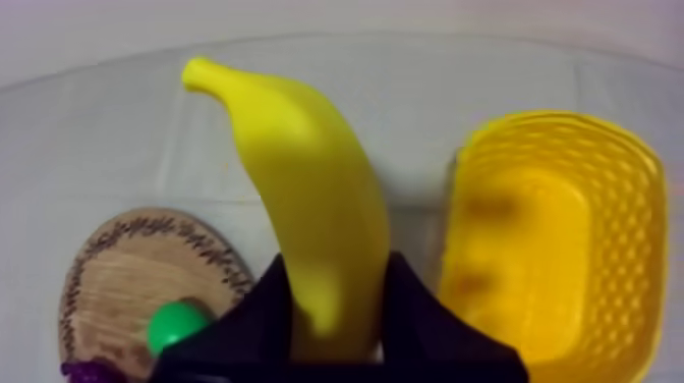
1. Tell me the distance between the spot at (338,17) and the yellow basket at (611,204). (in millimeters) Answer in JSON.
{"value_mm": 344}
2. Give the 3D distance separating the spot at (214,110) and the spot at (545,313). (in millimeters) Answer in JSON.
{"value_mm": 410}
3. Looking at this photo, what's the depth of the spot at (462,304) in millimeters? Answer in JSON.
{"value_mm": 339}
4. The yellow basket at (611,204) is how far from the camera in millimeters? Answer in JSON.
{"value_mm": 308}
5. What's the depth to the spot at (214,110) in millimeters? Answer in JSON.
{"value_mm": 430}
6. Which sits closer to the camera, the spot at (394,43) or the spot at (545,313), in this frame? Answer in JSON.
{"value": "spot at (545,313)"}
